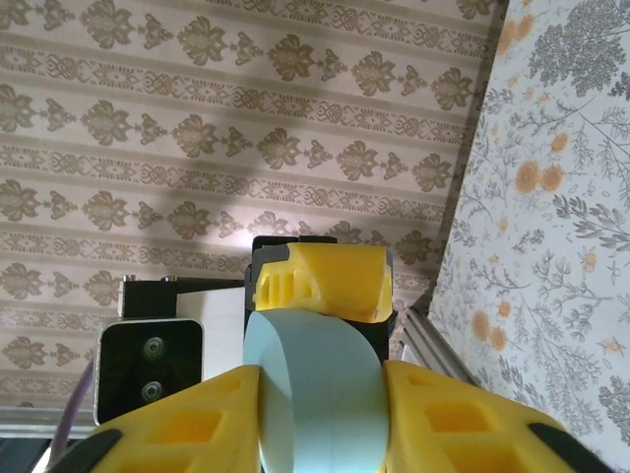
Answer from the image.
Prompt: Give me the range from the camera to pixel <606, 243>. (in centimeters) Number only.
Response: 34.6

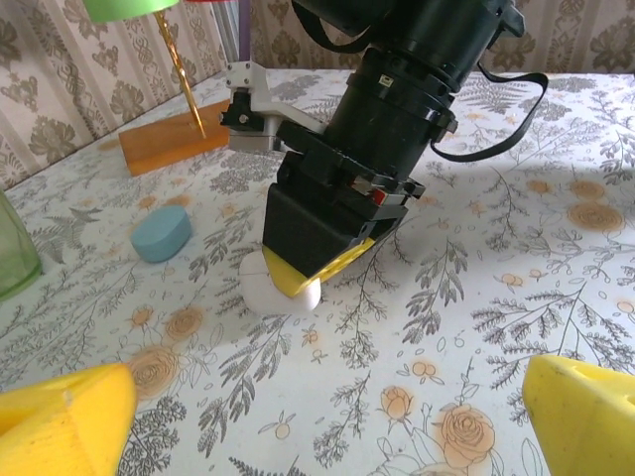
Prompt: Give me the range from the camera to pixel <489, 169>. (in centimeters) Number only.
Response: 38.8

